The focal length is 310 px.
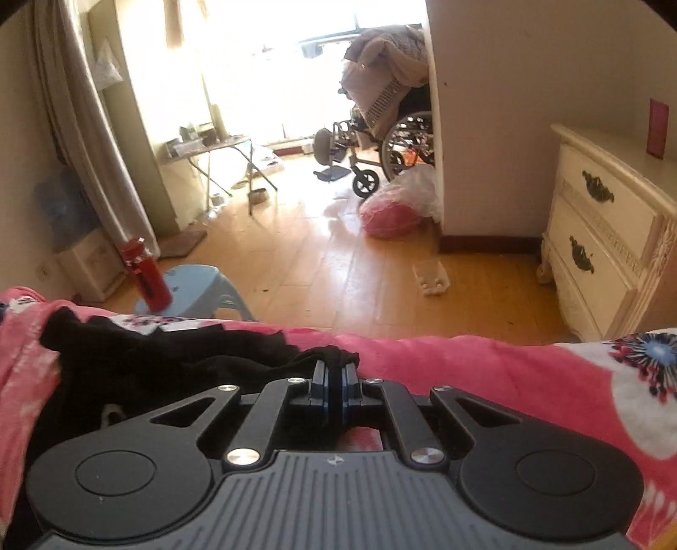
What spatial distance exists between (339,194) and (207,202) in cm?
89.7

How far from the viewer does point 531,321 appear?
82.7cm

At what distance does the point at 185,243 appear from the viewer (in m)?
1.647

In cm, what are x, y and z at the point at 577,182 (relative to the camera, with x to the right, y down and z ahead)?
(59.9, -27.0, 58.5)

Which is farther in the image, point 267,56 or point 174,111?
point 267,56

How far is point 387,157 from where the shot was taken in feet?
4.734

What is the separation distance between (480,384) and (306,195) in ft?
5.982

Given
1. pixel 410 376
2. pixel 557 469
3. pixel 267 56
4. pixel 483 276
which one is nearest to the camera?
pixel 557 469

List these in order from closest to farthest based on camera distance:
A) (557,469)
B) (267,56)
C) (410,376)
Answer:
(557,469) < (410,376) < (267,56)

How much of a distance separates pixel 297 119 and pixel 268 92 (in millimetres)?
369

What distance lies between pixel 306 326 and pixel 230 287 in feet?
0.897

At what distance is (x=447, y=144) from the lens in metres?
0.924

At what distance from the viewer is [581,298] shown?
61.8cm

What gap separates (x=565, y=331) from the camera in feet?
2.514

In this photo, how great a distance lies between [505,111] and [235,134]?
146.1 centimetres

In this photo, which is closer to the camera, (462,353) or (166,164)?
(462,353)

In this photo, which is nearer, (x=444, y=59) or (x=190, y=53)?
(x=444, y=59)

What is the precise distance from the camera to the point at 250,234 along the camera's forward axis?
1615mm

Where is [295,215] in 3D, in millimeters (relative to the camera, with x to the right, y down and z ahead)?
(-235, -421, 1705)

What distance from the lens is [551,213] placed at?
0.785m

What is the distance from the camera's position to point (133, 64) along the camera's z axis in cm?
117.0

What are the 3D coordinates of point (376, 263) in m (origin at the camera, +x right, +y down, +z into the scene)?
(0.147, -0.107, 1.205)

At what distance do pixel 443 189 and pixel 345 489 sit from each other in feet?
3.706
